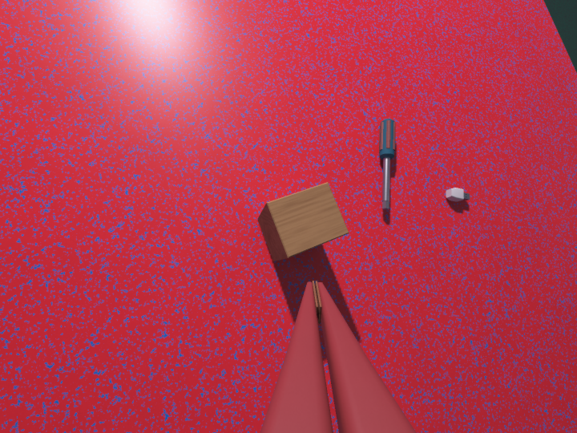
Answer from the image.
The z-distance from the camera to the plug near (457, 195) is 0.34 meters.
Of the pair the block near (301, 221) and the screwdriver near (386, 155), the one farther out is the screwdriver.
Pixel (425, 147) has a depth from the camera of 0.36 meters.
In this image, the depth of pixel (211, 327) is roughly 0.26 meters.
The distance from the camera to pixel (116, 221) is 0.26 meters.
Pixel (348, 243) lies at roughly 0.31 meters from the camera.
The estimated depth of pixel (78, 96) from the camera is 0.28 meters.
The distance from the camera to pixel (276, 345) comes out to 0.27 meters.
